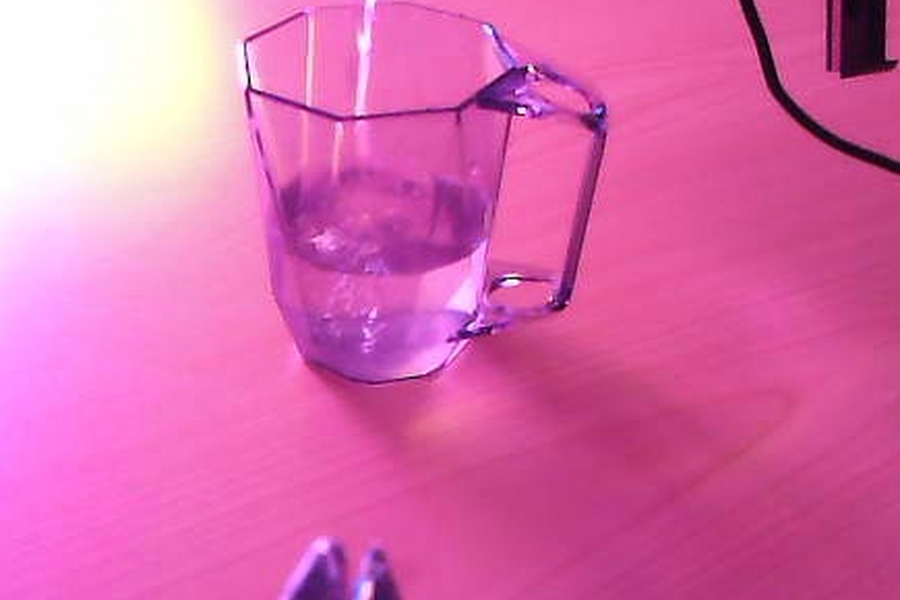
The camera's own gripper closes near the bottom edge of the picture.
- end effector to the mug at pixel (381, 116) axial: 0.157 m
